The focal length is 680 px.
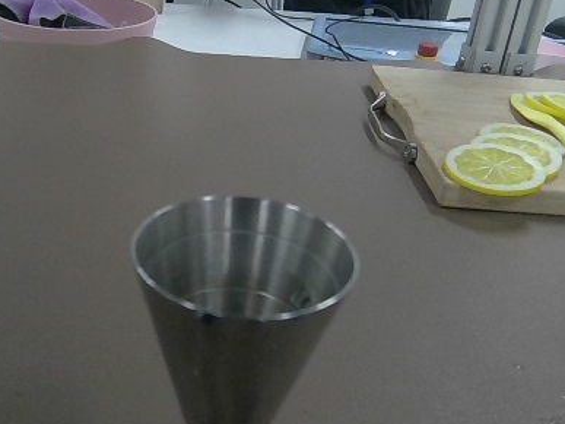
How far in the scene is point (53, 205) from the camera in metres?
0.38

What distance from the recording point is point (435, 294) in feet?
1.13

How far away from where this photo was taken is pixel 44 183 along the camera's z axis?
39.9 cm

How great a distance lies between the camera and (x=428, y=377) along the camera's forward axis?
0.29m

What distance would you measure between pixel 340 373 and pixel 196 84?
36.0cm

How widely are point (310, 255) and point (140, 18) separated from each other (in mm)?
769

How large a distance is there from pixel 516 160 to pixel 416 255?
11.2 centimetres

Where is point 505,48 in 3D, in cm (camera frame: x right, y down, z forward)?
(21.2, -15.6, 66.6)

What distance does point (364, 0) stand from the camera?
138.8 cm

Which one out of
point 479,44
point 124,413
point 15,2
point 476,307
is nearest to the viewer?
point 124,413

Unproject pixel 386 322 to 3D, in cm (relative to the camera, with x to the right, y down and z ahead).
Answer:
(4.8, 5.1, 32.0)

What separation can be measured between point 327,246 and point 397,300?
192 millimetres

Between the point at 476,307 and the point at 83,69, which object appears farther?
the point at 83,69

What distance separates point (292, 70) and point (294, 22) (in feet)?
2.14

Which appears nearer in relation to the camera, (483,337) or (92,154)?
(483,337)

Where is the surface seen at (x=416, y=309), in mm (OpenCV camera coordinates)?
(64, 46, 332)

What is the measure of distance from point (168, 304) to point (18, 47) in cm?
57.3

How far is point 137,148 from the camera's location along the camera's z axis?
0.46 meters

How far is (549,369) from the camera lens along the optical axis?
305 mm

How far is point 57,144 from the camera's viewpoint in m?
0.45

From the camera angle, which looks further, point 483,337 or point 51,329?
point 483,337

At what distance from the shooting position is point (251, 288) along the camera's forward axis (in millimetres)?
166

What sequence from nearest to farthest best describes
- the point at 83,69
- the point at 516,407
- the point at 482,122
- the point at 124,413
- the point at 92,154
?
1. the point at 124,413
2. the point at 516,407
3. the point at 92,154
4. the point at 482,122
5. the point at 83,69
